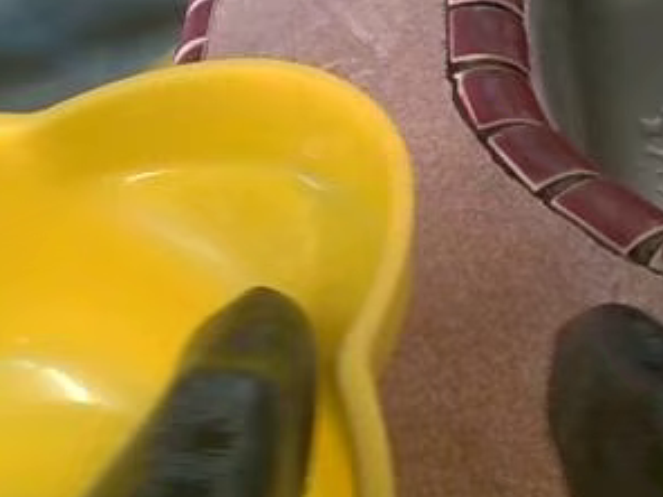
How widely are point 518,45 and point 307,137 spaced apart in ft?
0.274

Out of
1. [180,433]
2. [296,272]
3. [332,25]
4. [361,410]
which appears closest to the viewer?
[180,433]

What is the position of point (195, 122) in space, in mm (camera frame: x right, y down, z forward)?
(-20, -18, 131)

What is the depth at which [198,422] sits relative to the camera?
7.2cm

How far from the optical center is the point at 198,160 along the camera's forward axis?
0.135 m

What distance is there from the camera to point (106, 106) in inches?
5.05

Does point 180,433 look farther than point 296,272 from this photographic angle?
No

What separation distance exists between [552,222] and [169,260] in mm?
65

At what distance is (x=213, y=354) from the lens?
0.277 feet

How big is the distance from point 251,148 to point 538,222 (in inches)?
2.12

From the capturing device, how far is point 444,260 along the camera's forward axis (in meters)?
0.158

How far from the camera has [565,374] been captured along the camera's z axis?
0.346ft

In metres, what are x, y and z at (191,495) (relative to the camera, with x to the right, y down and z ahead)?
(-0.010, 0.018, 0.064)

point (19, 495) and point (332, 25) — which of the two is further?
point (332, 25)

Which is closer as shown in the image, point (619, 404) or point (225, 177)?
point (619, 404)

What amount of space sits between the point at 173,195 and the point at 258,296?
37 millimetres

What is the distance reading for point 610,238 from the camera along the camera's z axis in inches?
5.83

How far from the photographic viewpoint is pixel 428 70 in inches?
7.54

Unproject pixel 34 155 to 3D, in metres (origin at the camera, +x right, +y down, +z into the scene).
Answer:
(-0.043, -0.014, 0.133)

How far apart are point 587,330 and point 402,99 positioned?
0.312ft

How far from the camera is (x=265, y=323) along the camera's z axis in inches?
3.73

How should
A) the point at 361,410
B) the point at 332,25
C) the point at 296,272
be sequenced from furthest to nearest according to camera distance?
1. the point at 332,25
2. the point at 296,272
3. the point at 361,410
